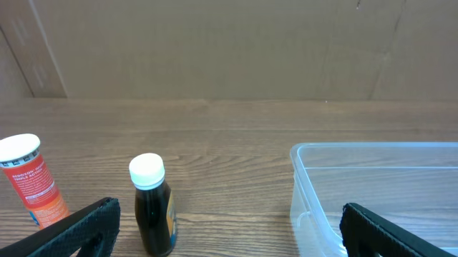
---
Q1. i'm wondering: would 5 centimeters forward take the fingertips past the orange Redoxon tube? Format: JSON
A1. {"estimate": false}

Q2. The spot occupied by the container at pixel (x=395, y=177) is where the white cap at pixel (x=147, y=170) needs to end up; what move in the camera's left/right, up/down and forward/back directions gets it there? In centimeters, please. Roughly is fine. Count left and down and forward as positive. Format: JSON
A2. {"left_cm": -28, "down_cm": 3, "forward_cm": 9}

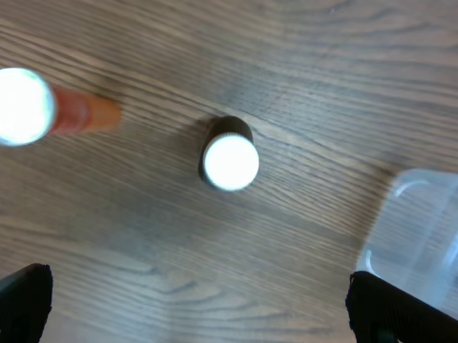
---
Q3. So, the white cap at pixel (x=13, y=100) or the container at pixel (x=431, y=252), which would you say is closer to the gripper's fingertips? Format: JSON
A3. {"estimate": "white cap"}

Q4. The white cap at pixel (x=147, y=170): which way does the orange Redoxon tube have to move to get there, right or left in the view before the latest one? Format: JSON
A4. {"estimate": "right"}

